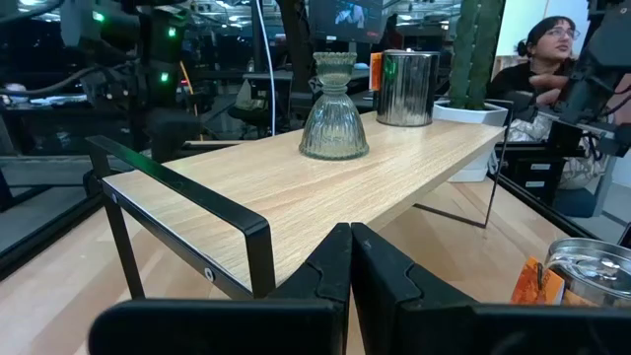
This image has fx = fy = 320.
what depth is point (69, 181) at
[a] 6728 mm [b] 2184 mm [c] 3833 mm [d] 11808 mm
b
please estimate depth for point (172, 205)
[a] 99 mm [b] 195 mm [c] 26 mm [d] 50 mm
b
Point (470, 35) closer than 1000 mm to the lens?
[a] Yes [b] No
a
depth from camera for point (317, 152)
[a] 285 mm [b] 569 mm
a
How far away from the viewer does point (400, 265) sit?
[a] 73 mm [b] 35 mm
a
